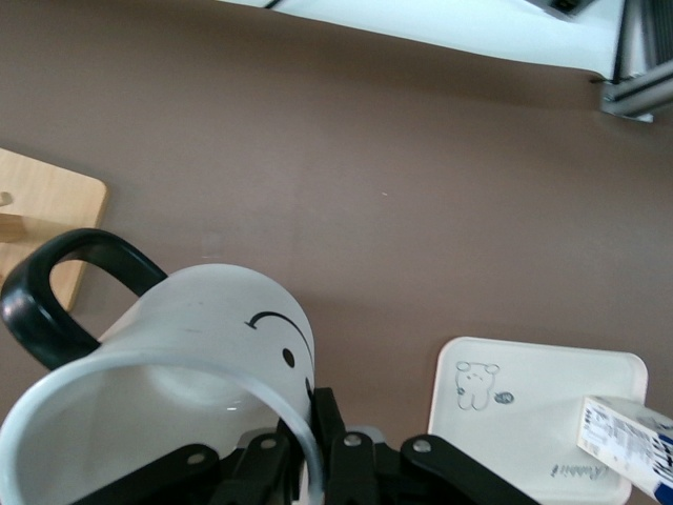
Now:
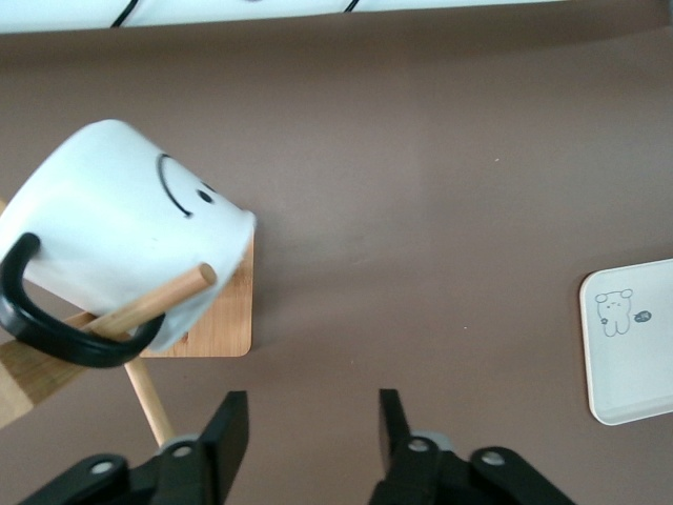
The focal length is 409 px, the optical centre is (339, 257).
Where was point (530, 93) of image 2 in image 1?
[438, 137]
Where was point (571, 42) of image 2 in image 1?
[494, 99]
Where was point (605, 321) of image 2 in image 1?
[461, 391]
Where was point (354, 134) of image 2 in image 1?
[240, 128]
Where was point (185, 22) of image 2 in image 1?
out of view
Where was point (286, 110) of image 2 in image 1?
[175, 86]
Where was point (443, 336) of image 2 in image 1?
hidden
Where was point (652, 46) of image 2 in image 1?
[577, 127]
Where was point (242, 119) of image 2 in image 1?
[127, 82]
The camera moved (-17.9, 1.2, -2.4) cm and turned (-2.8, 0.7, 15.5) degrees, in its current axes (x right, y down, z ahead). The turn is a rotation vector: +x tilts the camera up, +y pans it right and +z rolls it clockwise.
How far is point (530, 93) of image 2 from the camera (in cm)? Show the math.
In image 1: (438, 137)
Lens distortion: small
With the camera's turn undone = (438, 137) rotated by (2.8, -0.7, -15.5) degrees = (396, 94)
Disparity in x = 396 - 530 = -134 px
Pixels from centre = 396 - 339 = 57 px
Depth = (focal length * move right - pixels from centre * move ahead) / disparity = (409 * (-17.9) - 57 * (-2.4)) / (-134) = (-7321.1 - (-136.8)) / (-134) = -7184.3 / (-134) = 53.6 cm
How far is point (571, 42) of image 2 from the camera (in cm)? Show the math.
In image 1: (494, 99)
Lens distortion: small
With the camera's turn undone = (494, 99) rotated by (2.8, -0.7, -15.5) degrees = (440, 40)
Disparity in x = 440 - 571 = -131 px
Pixels from centre = 440 - 339 = 101 px
Depth = (focal length * move right - pixels from centre * move ahead) / disparity = (409 * (-17.9) - 101 * (-2.4)) / (-131) = (-7321.1 - (-242.4)) / (-131) = -7078.7 / (-131) = 54.0 cm
